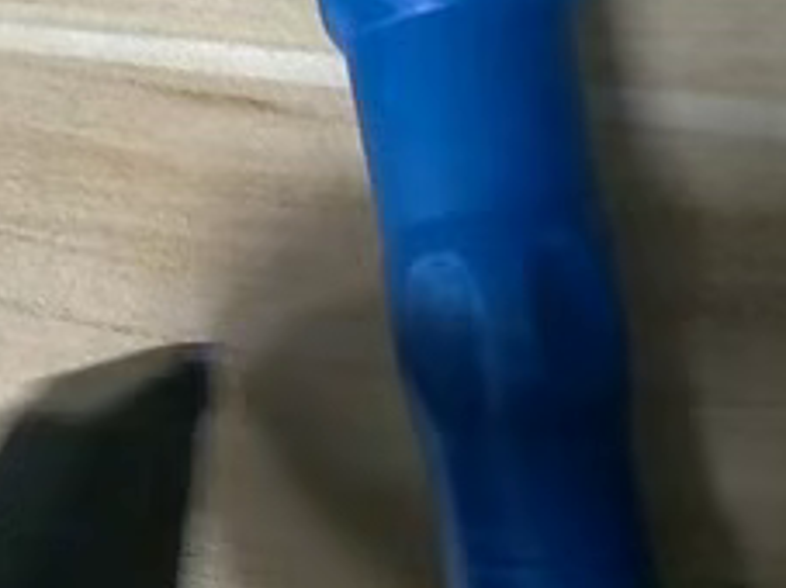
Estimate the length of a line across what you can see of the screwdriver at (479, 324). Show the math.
Physical size ≈ 1.8 cm
Edge pixels: (391, 341), (623, 299)
Apparent size = √((623 − 391)² + (341 − 299)²) = 236 px
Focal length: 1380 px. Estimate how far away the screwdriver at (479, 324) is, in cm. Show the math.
Depth = focal length × physical size / apparent size = 1380 × 1.8 / 236 = 10.5 cm
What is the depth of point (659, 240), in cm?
11.6
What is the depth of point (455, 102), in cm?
10.1
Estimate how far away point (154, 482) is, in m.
0.09
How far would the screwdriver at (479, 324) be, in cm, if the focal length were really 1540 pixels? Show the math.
Depth = focal length × physical size / apparent size = 1540 × 1.8 / 236 = 11.7 cm
